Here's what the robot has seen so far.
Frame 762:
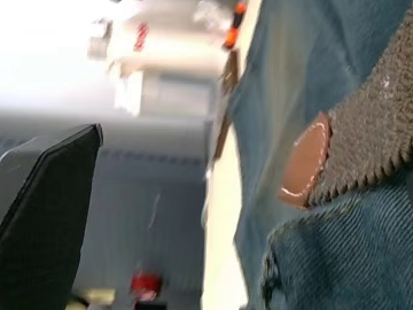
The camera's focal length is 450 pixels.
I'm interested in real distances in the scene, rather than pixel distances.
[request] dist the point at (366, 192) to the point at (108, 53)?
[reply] Straight line: 691 mm.
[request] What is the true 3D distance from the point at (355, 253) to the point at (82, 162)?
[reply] Straight line: 70 mm.
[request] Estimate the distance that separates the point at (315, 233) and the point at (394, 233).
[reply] approx 29 mm
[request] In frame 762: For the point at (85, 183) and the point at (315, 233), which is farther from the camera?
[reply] I think the point at (315, 233).
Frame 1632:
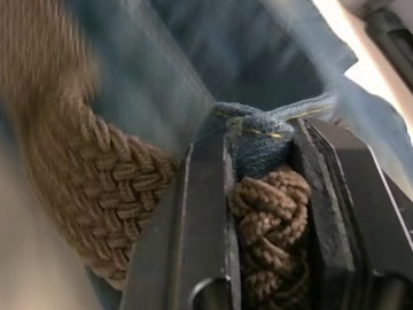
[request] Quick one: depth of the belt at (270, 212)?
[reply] It's about 66 mm away.
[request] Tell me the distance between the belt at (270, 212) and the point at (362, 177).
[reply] Around 15 mm, point to point.
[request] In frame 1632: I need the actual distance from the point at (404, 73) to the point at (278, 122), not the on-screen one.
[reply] Estimated: 673 mm.
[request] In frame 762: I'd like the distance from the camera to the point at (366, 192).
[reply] The depth is 107 mm.
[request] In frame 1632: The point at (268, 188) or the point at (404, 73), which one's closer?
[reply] Should be the point at (268, 188).
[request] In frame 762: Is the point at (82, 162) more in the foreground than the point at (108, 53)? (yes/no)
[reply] Yes.
